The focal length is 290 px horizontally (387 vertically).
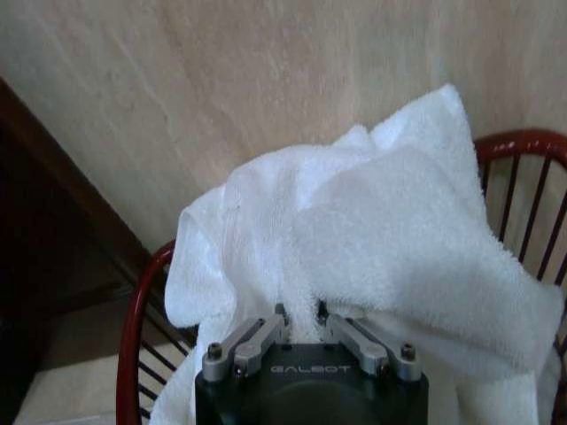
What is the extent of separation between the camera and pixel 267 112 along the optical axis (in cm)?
22.6

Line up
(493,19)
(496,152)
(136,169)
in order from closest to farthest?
(493,19) → (496,152) → (136,169)

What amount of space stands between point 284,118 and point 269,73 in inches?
1.12

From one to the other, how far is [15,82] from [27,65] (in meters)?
0.020

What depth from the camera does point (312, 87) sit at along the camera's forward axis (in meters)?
0.213

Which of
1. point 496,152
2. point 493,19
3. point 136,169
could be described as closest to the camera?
point 493,19

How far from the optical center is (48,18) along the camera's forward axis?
7.81 inches

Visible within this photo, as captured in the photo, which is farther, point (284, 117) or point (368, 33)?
point (284, 117)

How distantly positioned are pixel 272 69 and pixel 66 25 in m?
0.146

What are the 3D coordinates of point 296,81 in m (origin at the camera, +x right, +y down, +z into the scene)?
(0.007, -0.074, 0.211)

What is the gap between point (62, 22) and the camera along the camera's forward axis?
7.84 inches

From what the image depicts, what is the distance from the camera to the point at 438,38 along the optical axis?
0.625 feet

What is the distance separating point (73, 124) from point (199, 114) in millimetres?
113

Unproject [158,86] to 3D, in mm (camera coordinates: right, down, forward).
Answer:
(-100, -76, 221)

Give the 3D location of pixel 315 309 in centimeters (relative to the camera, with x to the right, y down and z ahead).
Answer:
(1.8, 4.3, 17.6)

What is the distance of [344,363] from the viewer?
133 mm

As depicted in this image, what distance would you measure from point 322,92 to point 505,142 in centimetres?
14.2

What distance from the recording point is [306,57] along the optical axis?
202 mm

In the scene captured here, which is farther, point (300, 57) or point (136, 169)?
point (136, 169)

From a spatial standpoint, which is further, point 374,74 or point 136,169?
point 136,169

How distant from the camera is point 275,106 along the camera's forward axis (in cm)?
22.3

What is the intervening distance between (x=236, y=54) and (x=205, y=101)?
0.130 feet

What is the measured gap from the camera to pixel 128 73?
21.6 cm
